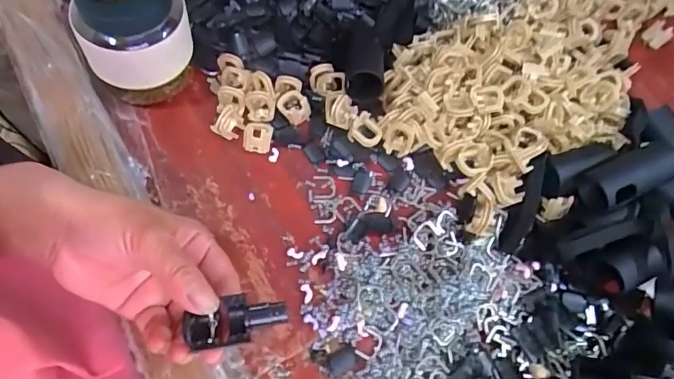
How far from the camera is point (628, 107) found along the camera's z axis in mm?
401

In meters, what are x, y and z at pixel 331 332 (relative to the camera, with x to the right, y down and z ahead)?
(-0.004, 0.095, 0.321)

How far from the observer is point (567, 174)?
0.37m

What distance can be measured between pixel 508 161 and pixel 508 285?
0.09 metres

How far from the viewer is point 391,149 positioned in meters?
0.38

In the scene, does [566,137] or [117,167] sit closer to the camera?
[117,167]

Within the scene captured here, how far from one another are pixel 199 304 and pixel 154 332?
0.04 meters

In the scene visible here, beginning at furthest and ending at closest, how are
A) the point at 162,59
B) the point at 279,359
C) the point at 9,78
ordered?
the point at 9,78
the point at 162,59
the point at 279,359

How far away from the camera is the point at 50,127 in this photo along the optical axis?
0.34 m

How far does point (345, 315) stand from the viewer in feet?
1.07

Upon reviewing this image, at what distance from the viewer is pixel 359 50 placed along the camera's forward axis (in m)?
0.39

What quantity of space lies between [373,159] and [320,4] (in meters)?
0.14

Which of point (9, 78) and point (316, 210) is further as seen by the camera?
point (9, 78)

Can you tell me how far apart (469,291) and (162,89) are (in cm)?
26.9

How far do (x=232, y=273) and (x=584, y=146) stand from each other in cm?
29.2

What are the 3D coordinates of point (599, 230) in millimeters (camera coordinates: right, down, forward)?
(182, 28, 340)

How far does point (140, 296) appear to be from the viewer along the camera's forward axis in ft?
0.91

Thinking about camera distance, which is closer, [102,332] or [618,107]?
[102,332]

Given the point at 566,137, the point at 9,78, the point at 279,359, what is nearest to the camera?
the point at 279,359

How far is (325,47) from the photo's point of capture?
392 millimetres

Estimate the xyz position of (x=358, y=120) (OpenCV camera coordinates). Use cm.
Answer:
(1.6, -5.3, 37.4)

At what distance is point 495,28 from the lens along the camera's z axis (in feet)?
1.33

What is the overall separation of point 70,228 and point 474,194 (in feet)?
0.89
